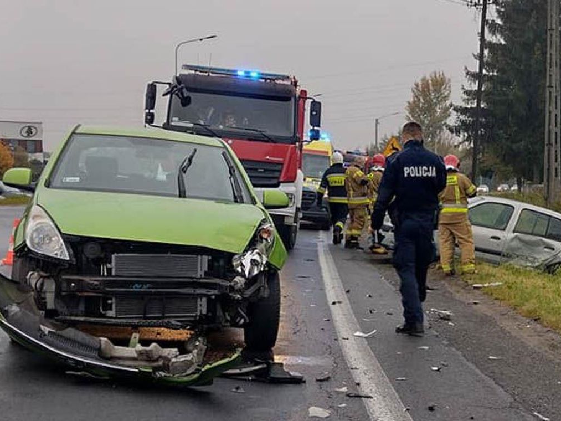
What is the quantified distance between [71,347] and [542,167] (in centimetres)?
4968

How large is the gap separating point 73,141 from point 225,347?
7.19 feet

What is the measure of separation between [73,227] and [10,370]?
1033mm

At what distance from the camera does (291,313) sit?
8329 mm

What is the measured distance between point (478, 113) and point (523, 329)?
31538 millimetres

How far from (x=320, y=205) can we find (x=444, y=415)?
14.7m

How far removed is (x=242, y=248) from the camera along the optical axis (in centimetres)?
551

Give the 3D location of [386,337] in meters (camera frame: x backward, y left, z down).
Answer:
(-7.32, -0.93, 1.12)

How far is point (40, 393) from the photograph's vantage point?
487cm

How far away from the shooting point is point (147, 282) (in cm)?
522

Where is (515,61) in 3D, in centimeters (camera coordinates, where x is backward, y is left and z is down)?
(-5200, -1471, -935)

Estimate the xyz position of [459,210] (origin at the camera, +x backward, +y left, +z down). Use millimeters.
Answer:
(-11972, -2581, -4)

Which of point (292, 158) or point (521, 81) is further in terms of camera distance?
point (521, 81)

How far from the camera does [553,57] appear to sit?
22.3 meters

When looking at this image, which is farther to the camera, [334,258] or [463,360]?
[334,258]

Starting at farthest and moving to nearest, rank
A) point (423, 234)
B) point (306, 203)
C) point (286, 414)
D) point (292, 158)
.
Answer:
point (306, 203), point (292, 158), point (423, 234), point (286, 414)

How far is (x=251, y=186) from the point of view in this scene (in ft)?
23.4

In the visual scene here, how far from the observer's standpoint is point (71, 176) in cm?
649

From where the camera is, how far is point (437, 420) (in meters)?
4.86

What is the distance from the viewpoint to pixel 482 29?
39.0m

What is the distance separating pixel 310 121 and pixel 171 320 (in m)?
9.95

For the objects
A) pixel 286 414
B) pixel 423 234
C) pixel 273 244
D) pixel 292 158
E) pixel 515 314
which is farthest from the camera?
pixel 292 158

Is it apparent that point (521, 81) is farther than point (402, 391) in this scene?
Yes
